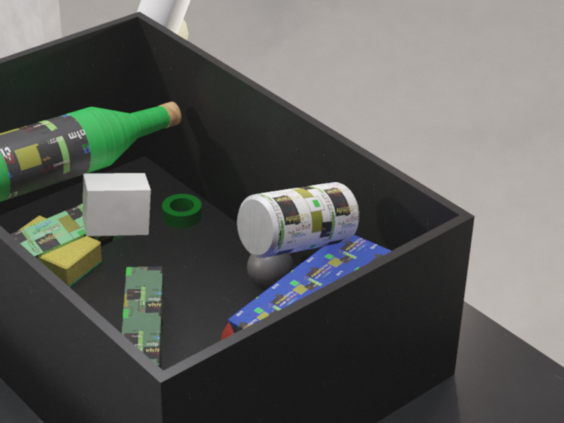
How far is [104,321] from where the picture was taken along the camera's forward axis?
3.907 feet

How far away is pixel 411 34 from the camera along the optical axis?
11.773ft

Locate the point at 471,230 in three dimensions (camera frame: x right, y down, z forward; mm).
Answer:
(197, 20, 1348)

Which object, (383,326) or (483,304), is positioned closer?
(383,326)

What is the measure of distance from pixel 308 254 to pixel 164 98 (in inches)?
12.08

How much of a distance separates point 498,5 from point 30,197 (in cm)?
231.4

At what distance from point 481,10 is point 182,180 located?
7.045ft

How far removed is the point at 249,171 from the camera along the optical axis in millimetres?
1625

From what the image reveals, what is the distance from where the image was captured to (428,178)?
118.07 inches

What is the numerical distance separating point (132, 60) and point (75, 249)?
0.956ft

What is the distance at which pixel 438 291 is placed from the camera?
1.360 meters

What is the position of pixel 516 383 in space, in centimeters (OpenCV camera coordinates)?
(26.4, 19.3, 145.6)

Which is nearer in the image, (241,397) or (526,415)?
(241,397)

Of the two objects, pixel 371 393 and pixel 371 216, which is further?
pixel 371 216

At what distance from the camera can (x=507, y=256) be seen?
2.758 metres

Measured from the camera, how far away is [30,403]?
140.1 cm

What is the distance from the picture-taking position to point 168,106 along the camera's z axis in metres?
1.652
